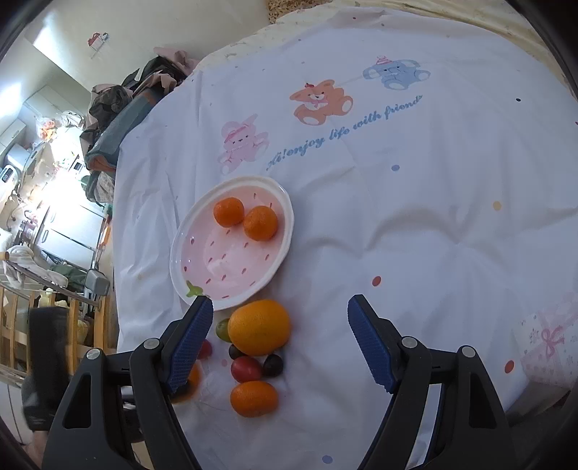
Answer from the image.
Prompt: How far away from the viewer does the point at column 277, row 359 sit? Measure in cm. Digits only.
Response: 19.6

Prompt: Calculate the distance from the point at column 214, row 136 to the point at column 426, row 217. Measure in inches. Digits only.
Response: 17.2

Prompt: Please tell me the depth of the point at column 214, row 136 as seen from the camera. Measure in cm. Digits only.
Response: 44.0

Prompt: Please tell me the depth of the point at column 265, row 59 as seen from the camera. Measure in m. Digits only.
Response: 0.523

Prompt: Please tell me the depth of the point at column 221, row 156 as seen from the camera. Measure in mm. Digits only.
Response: 405

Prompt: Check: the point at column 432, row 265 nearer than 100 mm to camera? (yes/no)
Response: No

